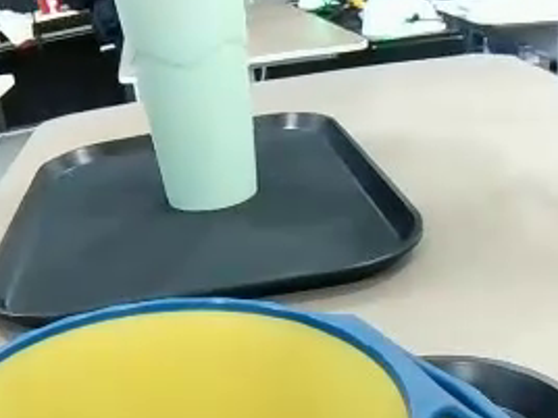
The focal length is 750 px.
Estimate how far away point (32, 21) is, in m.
3.808
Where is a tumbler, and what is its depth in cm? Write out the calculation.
Location: (190, 88)
Edges: (137, 99), (251, 83)
Apparent span = sqrt((251 - 137)^2 + (99 - 83)^2) = 115 px
Real span: about 7.7 cm
Distance = focal length * real span / apparent span = 750 * 7.7 / 115 = 50.2 cm
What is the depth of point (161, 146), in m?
0.512
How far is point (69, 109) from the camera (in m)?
4.291
